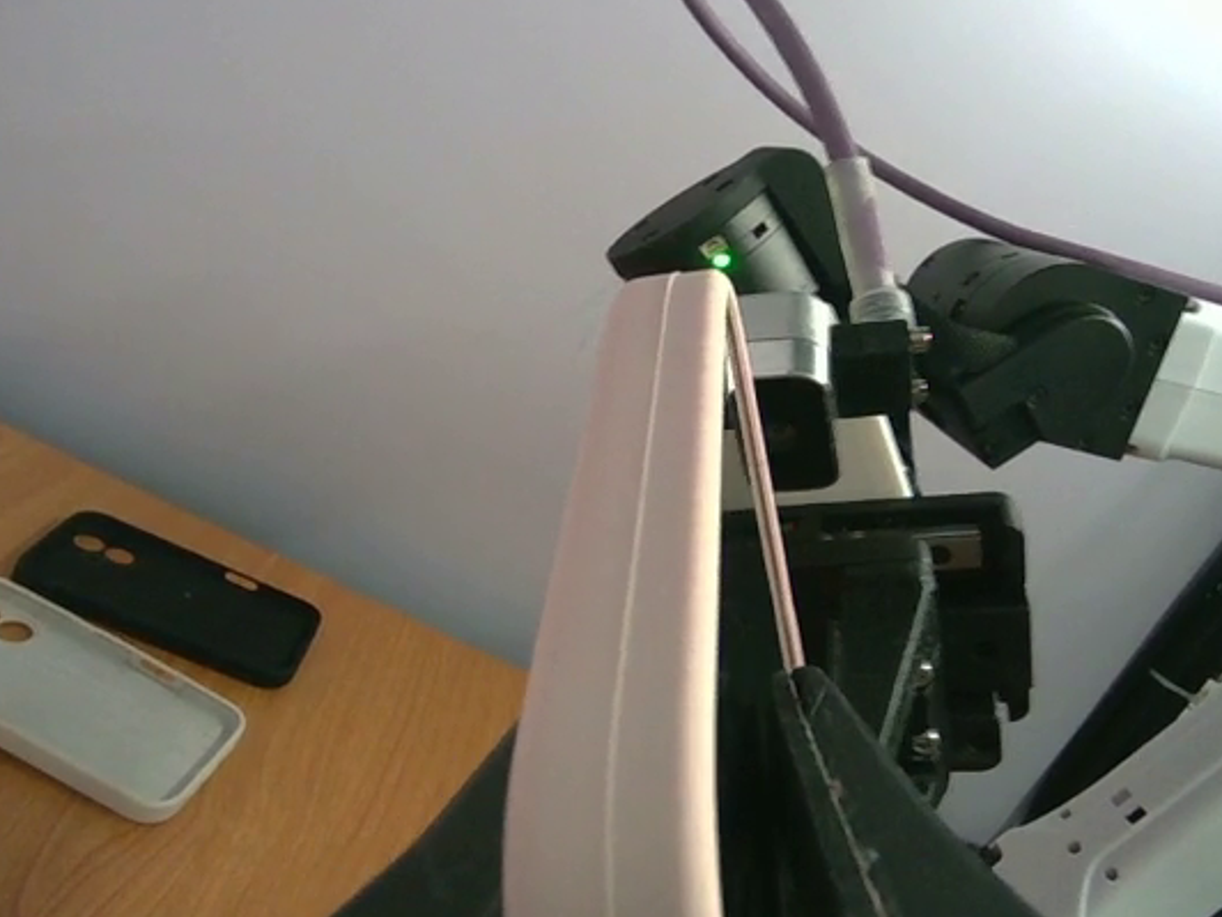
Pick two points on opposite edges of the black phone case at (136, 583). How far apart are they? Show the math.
Actual span ≈ 15.2 cm
Edge pixels: (39, 541), (302, 655)
Span in the image = sqrt((302 - 39)^2 + (655 - 541)^2) = 287 px
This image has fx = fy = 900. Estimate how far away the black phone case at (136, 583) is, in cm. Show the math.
Depth = focal length * actual span / span in the image = 900 * 15.2 / 287 = 47.7 cm
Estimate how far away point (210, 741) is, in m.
0.431
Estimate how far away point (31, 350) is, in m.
0.607
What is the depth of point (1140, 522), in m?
0.692
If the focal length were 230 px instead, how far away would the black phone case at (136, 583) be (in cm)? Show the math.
Depth = focal length * actual span / span in the image = 230 * 15.2 / 287 = 12.2 cm
